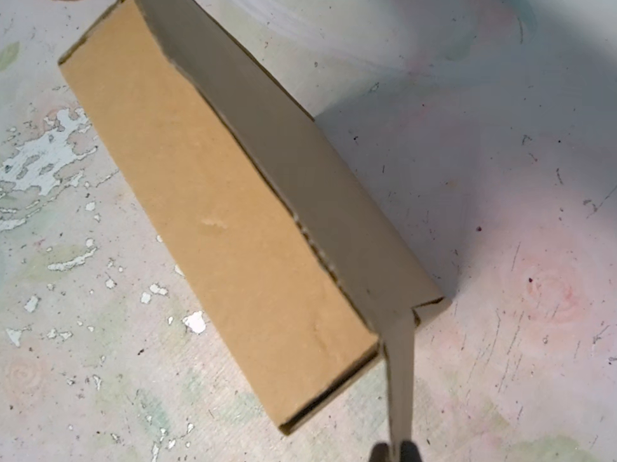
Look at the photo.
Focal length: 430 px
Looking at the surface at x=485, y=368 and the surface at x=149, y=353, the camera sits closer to the surface at x=485, y=368.
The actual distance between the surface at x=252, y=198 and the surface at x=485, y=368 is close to 0.19 m.
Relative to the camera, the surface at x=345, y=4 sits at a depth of 0.31 m.
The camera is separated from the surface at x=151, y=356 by 0.32 m.
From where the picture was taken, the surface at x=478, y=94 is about 0.27 m away.
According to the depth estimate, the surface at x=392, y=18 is 0.30 m from the camera.
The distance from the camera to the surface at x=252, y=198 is 0.14 m.
